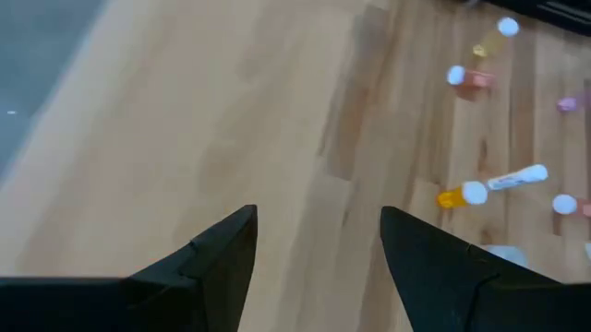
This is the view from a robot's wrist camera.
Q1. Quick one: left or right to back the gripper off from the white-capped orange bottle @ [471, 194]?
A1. left

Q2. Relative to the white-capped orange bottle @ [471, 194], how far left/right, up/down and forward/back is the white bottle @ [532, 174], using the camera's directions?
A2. right 7.9cm, then up 2.2cm, then forward 1.0cm

